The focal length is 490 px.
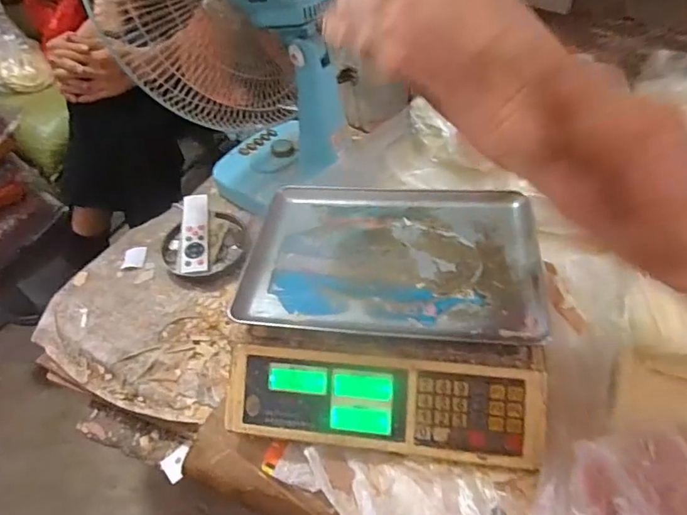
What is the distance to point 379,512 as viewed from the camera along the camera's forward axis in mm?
485

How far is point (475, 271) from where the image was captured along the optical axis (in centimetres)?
55.3

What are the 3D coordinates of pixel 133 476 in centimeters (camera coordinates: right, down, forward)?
(-45.9, 47.8, 106.4)

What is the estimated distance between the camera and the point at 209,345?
659mm

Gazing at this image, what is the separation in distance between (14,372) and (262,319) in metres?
0.96

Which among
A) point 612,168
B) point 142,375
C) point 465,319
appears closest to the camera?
point 612,168

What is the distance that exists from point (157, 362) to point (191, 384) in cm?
6.1

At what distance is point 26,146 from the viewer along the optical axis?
56.53 inches

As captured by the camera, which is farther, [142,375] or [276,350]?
[142,375]

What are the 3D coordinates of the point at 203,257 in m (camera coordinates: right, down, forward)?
(-0.212, 0.000, 0.738)

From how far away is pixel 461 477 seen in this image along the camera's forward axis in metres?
0.49

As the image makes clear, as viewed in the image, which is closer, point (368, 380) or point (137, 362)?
point (368, 380)

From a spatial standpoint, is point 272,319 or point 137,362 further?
point 137,362

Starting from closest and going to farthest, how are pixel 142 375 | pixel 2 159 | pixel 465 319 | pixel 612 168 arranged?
pixel 612 168 < pixel 465 319 < pixel 142 375 < pixel 2 159

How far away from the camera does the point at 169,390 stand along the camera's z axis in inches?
24.56

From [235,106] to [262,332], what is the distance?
1.259 ft

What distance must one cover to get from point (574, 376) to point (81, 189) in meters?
1.01

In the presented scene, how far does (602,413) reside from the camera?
0.51 m

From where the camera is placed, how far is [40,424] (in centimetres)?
104.7

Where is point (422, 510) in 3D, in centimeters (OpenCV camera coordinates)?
(7.7, 24.7, 47.6)

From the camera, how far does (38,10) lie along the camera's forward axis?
1653 mm

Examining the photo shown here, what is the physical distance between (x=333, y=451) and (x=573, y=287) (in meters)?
0.37

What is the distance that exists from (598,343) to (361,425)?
0.29m
